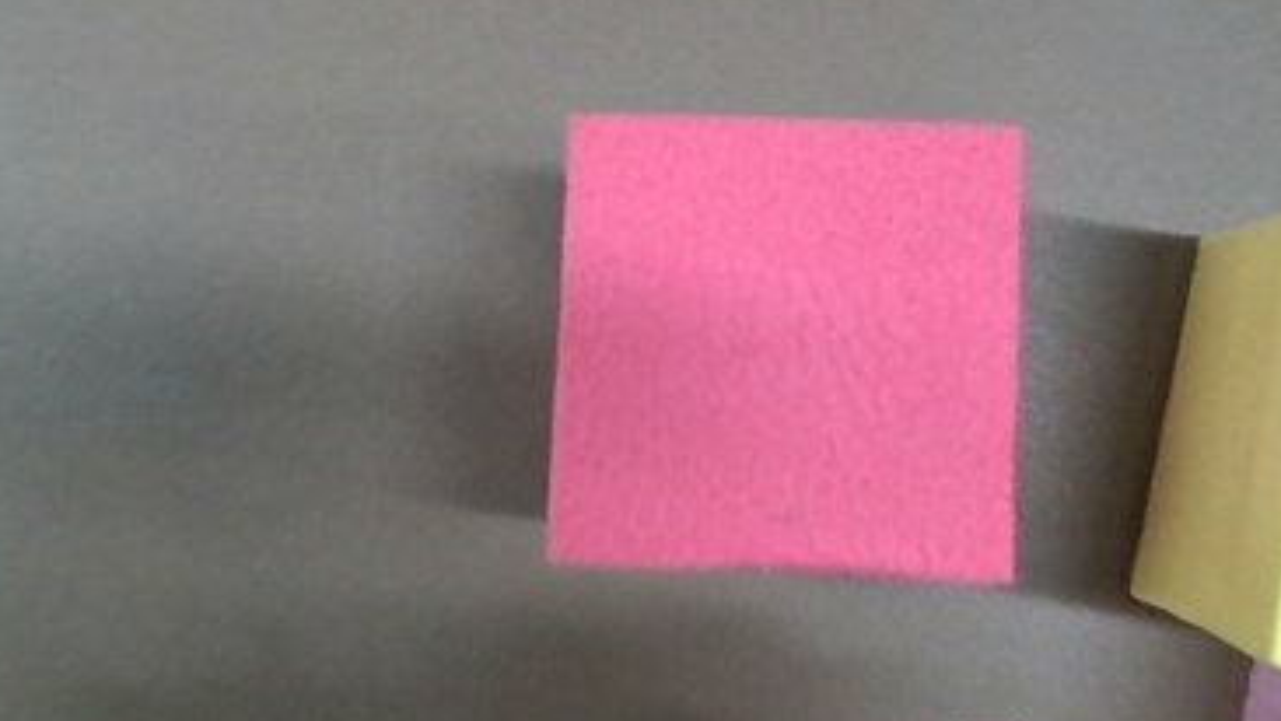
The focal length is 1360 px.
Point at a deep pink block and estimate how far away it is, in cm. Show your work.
Location: (792, 292)
Edges: (561, 340), (1016, 354)
Size in the image = √((1016 − 561)² + (354 − 340)²) = 455 px
Actual size ≈ 6.0 cm
Depth = focal length × actual size / size in the image = 1360 × 6.0 / 455 = 17.9 cm
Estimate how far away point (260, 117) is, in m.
0.243
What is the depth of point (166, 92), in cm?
24.4
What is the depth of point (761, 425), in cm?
17.8
